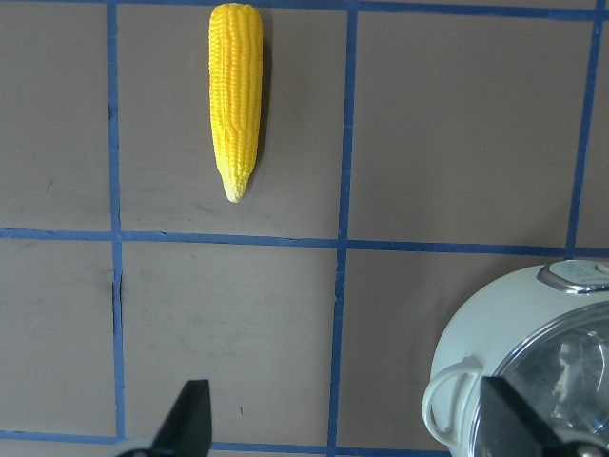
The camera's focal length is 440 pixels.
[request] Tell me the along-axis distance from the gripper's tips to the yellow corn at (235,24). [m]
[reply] Around 0.263 m to go.
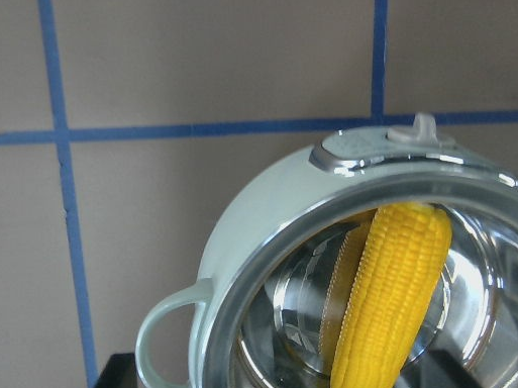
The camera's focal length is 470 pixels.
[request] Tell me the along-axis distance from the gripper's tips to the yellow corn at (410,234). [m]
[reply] Around 0.125 m to go.
